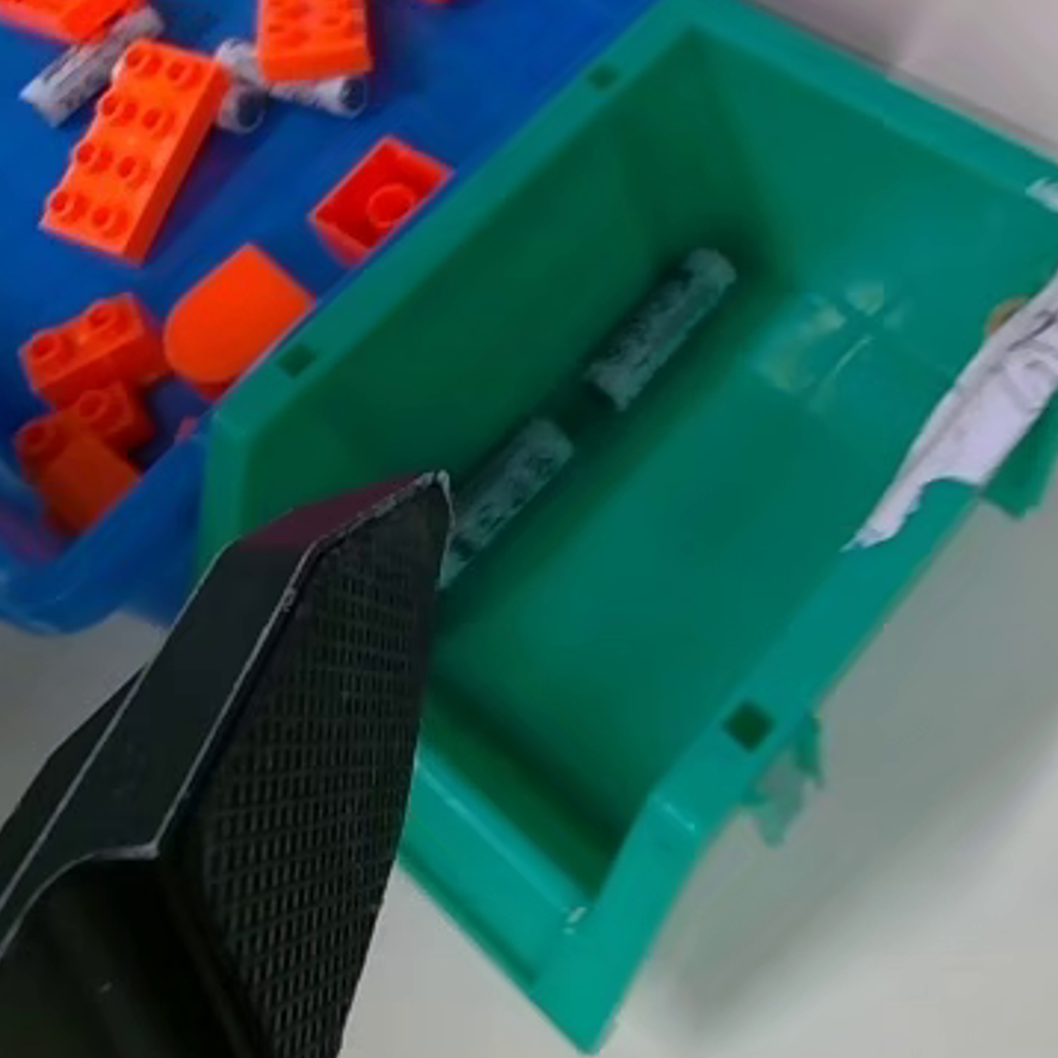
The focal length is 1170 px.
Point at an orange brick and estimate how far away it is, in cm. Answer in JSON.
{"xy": [152, 122], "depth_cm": 32.8}
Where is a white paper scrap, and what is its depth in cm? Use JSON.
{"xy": [1012, 376], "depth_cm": 20.9}
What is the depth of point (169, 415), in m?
0.298
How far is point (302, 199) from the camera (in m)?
0.325
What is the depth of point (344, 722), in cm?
7.5
